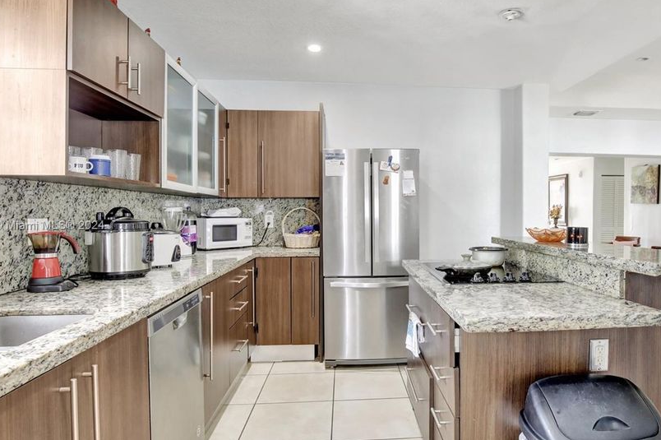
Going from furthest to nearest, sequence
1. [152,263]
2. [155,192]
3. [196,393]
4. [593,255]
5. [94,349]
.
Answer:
[155,192] > [152,263] > [196,393] > [593,255] > [94,349]

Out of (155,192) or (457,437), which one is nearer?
(457,437)

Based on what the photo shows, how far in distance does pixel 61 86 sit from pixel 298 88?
8.68 feet

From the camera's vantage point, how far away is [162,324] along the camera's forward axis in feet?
5.50

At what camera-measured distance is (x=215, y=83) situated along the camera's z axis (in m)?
4.10

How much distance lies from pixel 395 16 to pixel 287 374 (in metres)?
2.65

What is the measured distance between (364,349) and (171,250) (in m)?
1.64

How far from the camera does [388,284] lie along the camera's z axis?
3.23m

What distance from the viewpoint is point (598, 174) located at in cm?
788

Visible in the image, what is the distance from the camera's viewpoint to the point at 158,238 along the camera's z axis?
2.48 meters

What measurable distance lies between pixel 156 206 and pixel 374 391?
211 centimetres

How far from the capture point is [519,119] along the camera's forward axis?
3.88 m

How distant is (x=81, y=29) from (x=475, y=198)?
3.47 m

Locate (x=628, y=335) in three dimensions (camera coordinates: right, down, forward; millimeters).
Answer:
(1028, 397, 1323)

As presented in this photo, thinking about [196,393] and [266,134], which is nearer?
[196,393]

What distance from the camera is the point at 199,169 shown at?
10.7 feet

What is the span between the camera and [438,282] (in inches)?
73.9

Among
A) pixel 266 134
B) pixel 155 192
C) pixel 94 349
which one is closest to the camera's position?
pixel 94 349

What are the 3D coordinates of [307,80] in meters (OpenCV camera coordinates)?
(-0.21, -1.32, 3.99)

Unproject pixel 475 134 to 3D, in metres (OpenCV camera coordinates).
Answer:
(1.49, -0.87, 4.12)

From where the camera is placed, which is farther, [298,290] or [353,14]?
[298,290]

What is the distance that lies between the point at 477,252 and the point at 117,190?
2.19 meters

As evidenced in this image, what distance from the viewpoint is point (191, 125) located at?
10.1 ft
